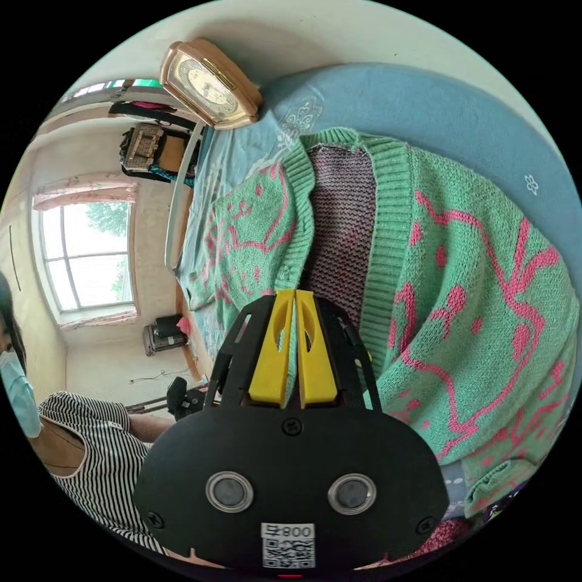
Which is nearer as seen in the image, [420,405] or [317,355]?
[317,355]

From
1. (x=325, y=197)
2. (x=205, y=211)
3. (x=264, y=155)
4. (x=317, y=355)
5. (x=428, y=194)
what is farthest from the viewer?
(x=205, y=211)

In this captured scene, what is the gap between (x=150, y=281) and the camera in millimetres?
2647

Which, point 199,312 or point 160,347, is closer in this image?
point 199,312

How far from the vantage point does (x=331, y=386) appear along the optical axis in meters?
0.062

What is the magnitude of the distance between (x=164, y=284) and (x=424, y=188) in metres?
3.938

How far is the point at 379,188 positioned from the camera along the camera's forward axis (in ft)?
0.496

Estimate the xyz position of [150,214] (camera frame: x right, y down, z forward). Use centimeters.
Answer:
(-232.2, -130.9, 198.6)

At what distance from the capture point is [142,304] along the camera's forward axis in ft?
9.034

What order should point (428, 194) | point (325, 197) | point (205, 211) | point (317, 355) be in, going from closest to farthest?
point (317, 355)
point (428, 194)
point (325, 197)
point (205, 211)

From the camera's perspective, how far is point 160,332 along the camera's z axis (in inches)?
120.06

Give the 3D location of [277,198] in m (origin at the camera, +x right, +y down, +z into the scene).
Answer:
(-0.026, -0.167, 0.267)

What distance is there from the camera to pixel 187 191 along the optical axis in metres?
2.151

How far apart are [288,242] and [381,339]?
18.4 cm

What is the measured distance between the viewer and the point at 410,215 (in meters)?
0.131

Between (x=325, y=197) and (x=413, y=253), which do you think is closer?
(x=413, y=253)

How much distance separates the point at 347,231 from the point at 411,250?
0.083m

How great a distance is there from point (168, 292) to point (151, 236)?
4.253ft

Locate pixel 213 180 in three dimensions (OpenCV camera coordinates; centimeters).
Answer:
(-28.2, -40.4, 48.1)

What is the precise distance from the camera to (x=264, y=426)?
0.145 ft

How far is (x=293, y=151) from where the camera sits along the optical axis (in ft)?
0.706

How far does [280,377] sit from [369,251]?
0.167 m

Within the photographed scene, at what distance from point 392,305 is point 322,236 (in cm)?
12.6
